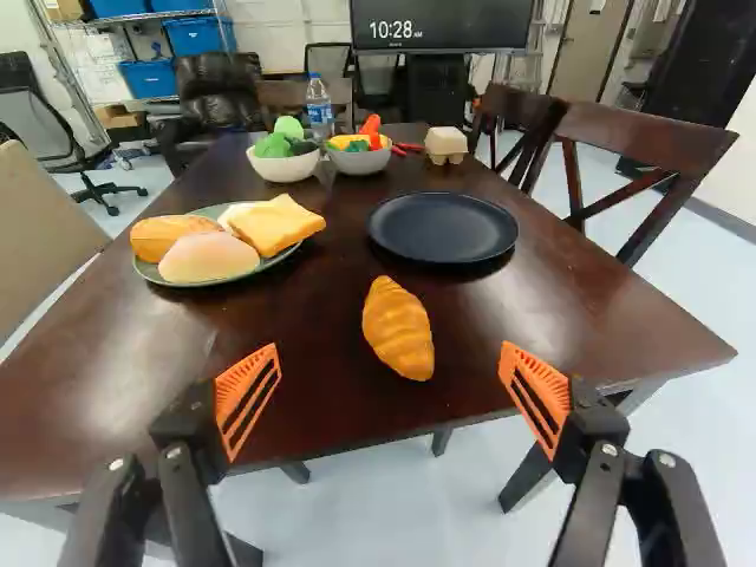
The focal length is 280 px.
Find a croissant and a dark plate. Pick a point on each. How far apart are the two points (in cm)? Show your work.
Croissant: at (398, 330), depth ≈ 27.0 cm
Dark plate: at (443, 228), depth ≈ 49.3 cm
Offset across the image ≈ 17.3 cm
Depth offset = 49.3 − 27.0 = 22.3 cm
Distance = √(offset across the image² + depth offset²) = √(17.3² + 22.3²) = 28.2 cm
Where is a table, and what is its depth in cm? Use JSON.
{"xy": [320, 403], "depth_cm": 25.6}
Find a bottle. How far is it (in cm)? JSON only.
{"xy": [320, 109], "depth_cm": 63.9}
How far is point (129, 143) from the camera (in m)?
3.246
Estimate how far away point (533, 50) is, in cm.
386.9
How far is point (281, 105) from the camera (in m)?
0.990
